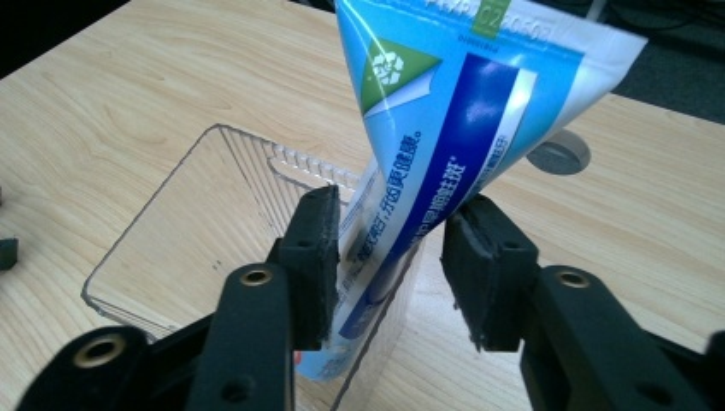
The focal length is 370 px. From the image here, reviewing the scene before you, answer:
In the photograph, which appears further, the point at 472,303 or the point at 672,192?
the point at 672,192

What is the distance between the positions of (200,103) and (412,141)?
347 millimetres

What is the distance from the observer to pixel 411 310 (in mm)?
230

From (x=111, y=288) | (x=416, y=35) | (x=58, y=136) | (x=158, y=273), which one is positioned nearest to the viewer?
(x=416, y=35)

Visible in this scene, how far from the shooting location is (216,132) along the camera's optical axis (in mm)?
169

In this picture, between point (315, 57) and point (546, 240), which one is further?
point (315, 57)

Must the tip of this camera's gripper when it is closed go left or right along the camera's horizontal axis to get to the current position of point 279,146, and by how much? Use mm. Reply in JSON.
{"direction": "left", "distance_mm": 44}

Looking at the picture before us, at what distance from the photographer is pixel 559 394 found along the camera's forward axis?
0.06 m

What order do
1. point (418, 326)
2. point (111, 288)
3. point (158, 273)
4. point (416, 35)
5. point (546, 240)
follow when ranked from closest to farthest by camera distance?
point (416, 35), point (111, 288), point (158, 273), point (418, 326), point (546, 240)

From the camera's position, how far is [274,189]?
0.611ft

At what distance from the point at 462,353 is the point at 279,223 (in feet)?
0.43

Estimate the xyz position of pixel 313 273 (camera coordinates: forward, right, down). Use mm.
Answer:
(74, -10, 13)

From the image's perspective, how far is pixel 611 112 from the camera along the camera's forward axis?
30.6 cm

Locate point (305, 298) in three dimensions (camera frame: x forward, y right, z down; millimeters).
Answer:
(76, -12, 19)

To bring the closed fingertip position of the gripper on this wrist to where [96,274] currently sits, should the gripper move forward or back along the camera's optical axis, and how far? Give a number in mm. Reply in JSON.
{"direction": "forward", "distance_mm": 30}

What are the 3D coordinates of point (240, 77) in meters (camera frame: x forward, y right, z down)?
(0.376, -0.123, -0.129)

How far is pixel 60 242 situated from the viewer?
0.28 metres

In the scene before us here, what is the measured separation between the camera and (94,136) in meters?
0.35

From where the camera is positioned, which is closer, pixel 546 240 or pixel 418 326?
pixel 418 326

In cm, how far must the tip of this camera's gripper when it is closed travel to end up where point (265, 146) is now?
7.7

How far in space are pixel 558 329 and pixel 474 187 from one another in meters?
0.03

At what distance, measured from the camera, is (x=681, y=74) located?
3.908ft

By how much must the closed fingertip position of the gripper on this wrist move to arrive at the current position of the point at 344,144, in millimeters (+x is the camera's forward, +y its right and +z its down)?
(201, -23, -57)

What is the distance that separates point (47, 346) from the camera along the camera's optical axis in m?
0.24

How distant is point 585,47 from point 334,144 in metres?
0.26

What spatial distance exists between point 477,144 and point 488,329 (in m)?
0.04

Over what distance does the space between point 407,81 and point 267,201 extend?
148mm
